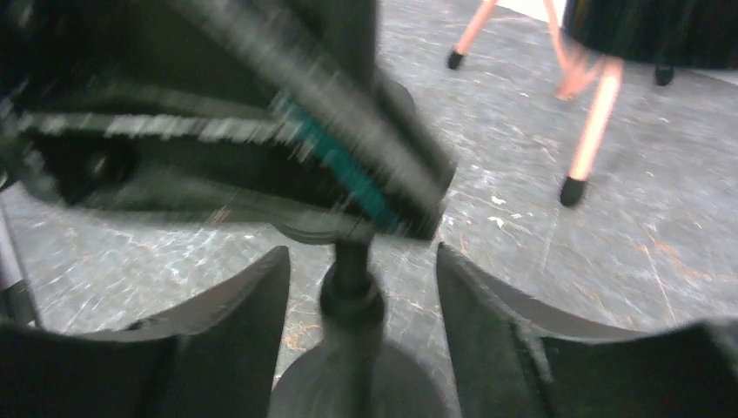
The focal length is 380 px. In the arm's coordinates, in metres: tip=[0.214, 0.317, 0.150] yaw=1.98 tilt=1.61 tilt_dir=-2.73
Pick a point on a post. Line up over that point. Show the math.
Post: pixel (352, 261)
Spot straight below the gripper: (372, 371)
Error right in the picture ≈ -0.001 m
Error up in the picture ≈ -0.022 m, after correcting for the viewing angle (in raw pixels, the point is above the landing spot)
Picture right, in the arm's axes = (cos(yaw), sin(yaw)) = (cos(1.98), sin(1.98)) = (-0.398, 0.917)
Picture up, in the arm's axes = (-sin(yaw), cos(yaw)) = (-0.917, -0.398)
Move = error right * picture right + error up * picture up = -0.001 * (-0.398, 0.917) + (-0.022) * (-0.917, -0.398) = (0.021, 0.008) m
Target = tip + move = (0.214, 0.317) + (0.021, 0.008) = (0.235, 0.325) m
Distance to move = sqrt(0.021^2 + 0.008^2) = 0.022 m
Lined up before moving (within 0.02 m)? 0.022 >= 0.02, so no
